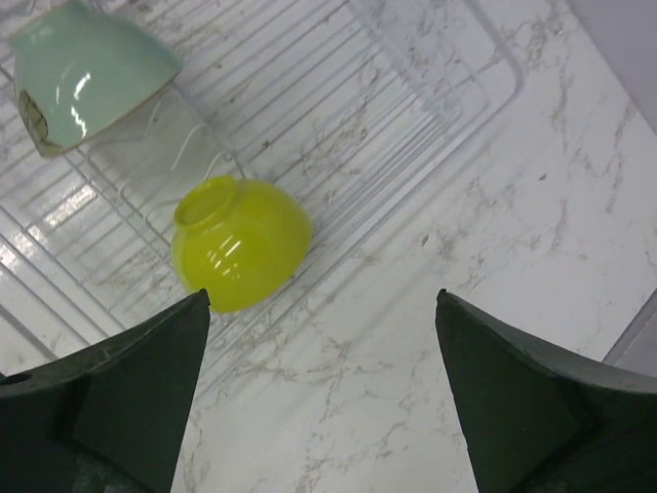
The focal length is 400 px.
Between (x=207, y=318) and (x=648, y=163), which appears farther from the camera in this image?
(x=648, y=163)

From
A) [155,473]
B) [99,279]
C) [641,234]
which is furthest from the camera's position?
[641,234]

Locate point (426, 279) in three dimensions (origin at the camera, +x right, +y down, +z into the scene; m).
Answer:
(0.107, 0.035, 0.431)

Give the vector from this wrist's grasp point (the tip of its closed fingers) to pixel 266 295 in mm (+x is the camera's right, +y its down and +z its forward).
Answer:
(-40, 12, 128)

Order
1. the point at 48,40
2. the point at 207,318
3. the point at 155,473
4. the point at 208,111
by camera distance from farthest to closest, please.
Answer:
the point at 208,111 → the point at 48,40 → the point at 207,318 → the point at 155,473

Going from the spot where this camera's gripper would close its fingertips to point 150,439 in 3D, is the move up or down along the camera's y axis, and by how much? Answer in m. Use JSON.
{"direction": "down", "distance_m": 0.027}

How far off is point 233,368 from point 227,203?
7.11 inches

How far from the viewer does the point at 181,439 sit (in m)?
0.122

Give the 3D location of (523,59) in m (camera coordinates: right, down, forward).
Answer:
(0.231, -0.222, 0.468)

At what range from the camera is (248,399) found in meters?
0.382

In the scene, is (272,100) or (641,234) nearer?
(272,100)

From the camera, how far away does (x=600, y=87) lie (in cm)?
49.8

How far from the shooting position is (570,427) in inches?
2.70

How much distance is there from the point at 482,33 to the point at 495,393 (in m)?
0.473

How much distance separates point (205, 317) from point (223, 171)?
10.03 inches

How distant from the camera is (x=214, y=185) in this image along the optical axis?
0.293 metres

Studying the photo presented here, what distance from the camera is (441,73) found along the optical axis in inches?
17.30

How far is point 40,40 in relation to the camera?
0.233 meters

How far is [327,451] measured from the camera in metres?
0.401

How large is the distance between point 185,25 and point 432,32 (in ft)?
0.848

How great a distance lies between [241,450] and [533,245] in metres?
0.388

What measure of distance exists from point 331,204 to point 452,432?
0.927 ft

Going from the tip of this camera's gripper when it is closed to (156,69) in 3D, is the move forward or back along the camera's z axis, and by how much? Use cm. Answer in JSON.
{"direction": "forward", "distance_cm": 10.5}

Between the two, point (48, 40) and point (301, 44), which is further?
point (301, 44)

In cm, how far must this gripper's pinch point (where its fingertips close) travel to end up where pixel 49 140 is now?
21.5

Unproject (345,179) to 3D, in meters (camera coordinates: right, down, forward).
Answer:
(0.019, -0.069, 0.409)

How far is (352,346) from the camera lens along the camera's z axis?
409 millimetres
